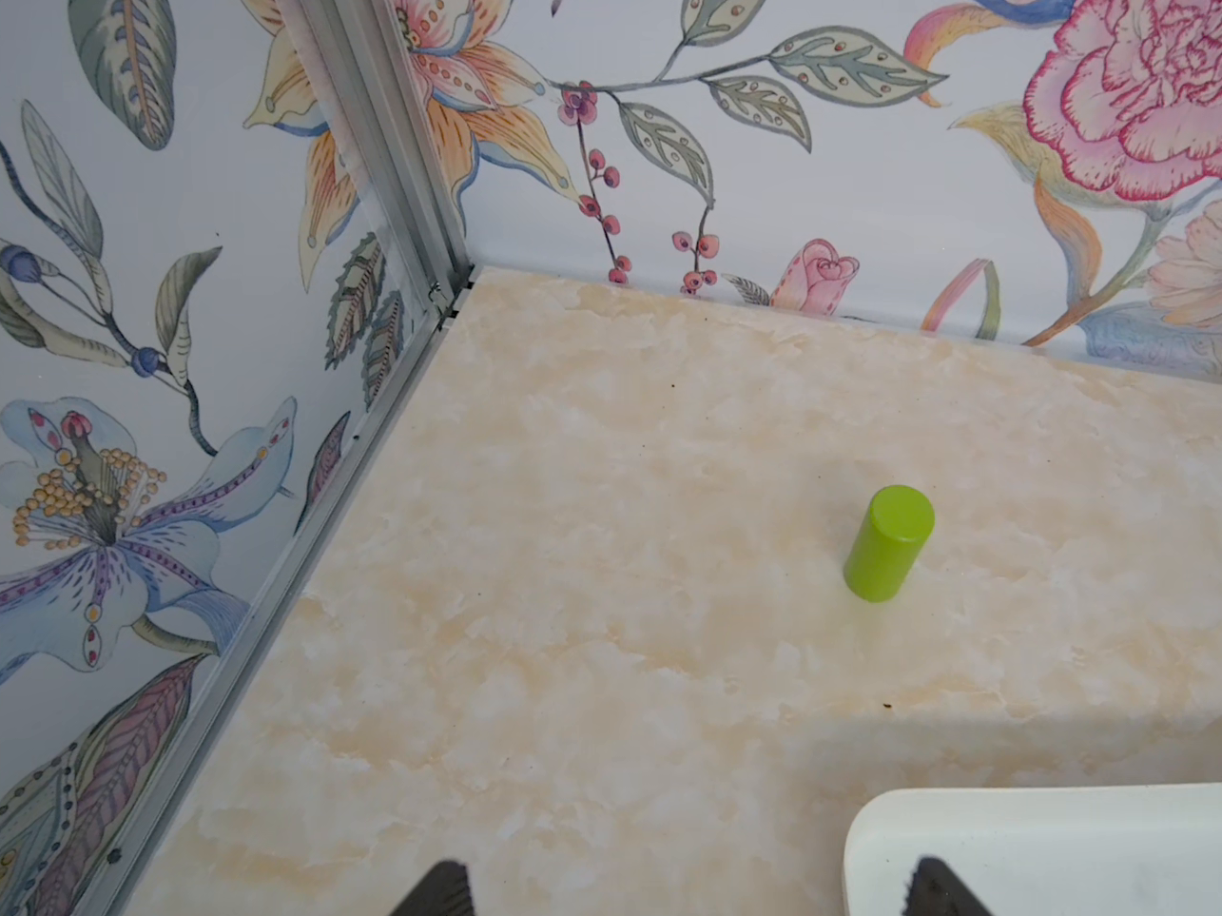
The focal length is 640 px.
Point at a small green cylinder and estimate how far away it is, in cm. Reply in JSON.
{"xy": [901, 516], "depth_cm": 28.6}
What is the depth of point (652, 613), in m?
0.32
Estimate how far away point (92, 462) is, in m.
0.28
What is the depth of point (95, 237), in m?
0.26
